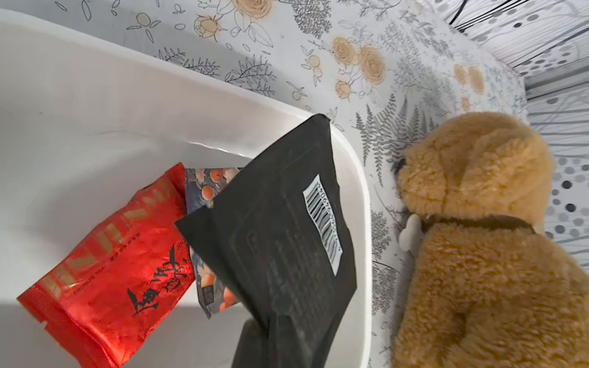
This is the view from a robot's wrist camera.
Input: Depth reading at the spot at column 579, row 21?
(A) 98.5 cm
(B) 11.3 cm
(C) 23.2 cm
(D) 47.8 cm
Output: D
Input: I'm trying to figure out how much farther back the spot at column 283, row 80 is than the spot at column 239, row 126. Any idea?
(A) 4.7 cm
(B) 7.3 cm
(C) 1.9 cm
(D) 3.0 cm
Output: B
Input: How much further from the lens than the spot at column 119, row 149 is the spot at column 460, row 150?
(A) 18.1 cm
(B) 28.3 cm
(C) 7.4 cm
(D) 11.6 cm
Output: D
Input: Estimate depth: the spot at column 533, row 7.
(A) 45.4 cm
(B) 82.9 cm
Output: A
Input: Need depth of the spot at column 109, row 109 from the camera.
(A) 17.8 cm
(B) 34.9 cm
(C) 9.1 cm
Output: A
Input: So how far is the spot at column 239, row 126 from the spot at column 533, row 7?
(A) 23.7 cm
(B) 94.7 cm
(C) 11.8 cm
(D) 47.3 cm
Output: D
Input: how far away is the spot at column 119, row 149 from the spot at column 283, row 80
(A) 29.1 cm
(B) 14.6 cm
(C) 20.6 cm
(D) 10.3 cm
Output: B
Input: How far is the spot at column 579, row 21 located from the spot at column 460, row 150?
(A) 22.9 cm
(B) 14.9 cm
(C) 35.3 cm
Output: C
